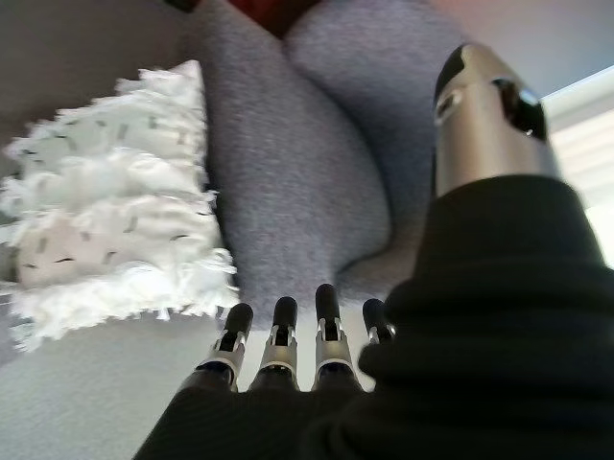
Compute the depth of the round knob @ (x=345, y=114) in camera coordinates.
Round knob not found
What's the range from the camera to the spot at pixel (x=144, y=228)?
0.403 m
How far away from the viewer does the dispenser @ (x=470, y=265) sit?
Not in the image
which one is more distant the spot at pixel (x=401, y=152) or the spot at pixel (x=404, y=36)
The spot at pixel (x=401, y=152)
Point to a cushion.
(x=115, y=241)
